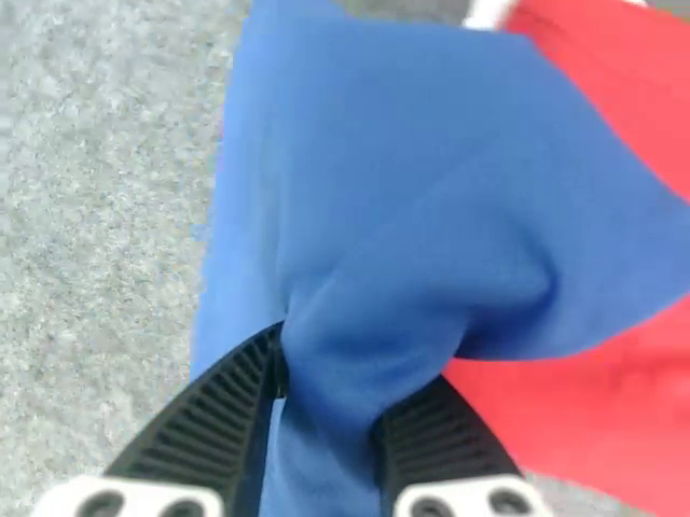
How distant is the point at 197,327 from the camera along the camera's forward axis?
214 mm

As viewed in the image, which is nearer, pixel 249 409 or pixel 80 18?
pixel 249 409

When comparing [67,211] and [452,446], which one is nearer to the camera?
[452,446]

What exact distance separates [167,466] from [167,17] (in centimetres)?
18.1

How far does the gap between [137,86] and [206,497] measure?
17.9cm

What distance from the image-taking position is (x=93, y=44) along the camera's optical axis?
199 mm

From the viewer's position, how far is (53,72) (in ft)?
0.662

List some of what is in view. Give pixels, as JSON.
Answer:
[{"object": "red shirt", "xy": [653, 113]}]

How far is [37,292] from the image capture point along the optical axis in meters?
0.218

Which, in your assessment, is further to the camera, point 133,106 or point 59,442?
point 59,442

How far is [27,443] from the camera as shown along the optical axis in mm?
231

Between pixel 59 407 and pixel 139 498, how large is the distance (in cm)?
19.0

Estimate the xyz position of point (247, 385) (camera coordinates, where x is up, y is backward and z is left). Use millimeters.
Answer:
(-27, -103, 23)

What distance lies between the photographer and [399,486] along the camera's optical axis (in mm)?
80

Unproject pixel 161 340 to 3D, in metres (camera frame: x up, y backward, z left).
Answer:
(-0.037, -0.219, 0.087)

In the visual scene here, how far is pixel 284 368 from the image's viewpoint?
0.389ft

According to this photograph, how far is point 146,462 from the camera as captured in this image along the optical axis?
0.081 metres
